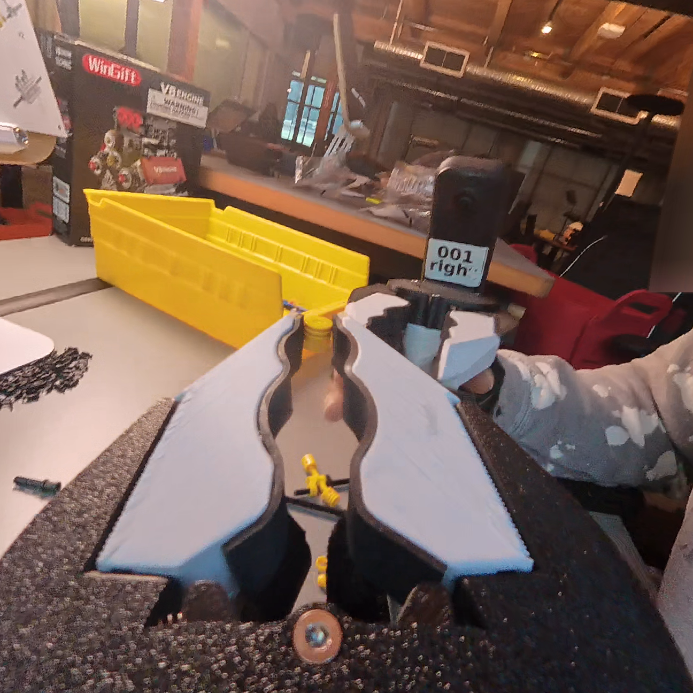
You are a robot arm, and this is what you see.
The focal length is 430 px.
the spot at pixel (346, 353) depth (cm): 12.3
